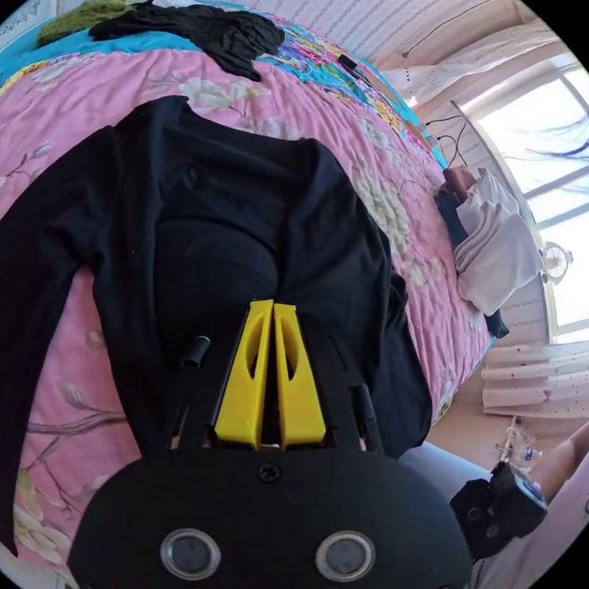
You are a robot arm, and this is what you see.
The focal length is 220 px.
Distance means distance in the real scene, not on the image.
Give an estimate of the distance between the point at (415,406) and the point at (348,207). Roughly is fine.
around 0.44 meters
How far is the point at (468,352) from where the picture was taken? Roughly is fine.
around 0.65 meters
Camera-to-point at (385,371) range? Roughly is fine.
around 0.37 meters
Where along the depth axis is the point at (415,406), counting from the camera? Roughly is fine.
around 0.41 meters
